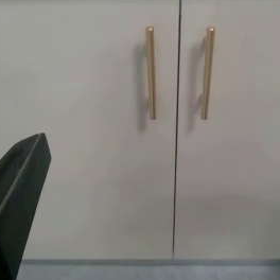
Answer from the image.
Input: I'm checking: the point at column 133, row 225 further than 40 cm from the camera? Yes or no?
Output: Yes.
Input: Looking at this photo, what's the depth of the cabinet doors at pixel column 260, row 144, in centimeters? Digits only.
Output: 58.9
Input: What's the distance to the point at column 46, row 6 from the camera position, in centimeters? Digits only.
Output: 44.5
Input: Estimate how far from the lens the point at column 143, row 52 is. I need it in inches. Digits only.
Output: 18.9
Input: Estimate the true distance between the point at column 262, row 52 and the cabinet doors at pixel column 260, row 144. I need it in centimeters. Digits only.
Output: 17.6
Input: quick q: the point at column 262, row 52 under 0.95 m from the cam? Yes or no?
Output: Yes.
